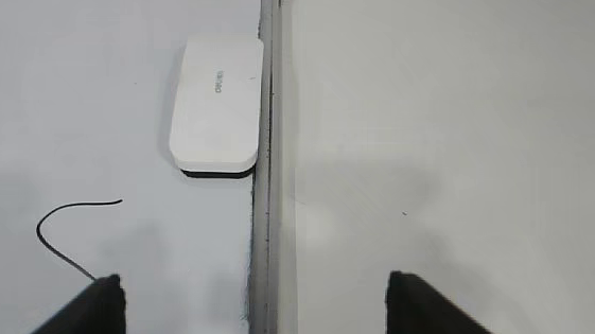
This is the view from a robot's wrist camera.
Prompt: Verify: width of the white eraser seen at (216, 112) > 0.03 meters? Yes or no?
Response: Yes

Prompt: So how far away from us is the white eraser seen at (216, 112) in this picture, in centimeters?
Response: 37.1 centimeters

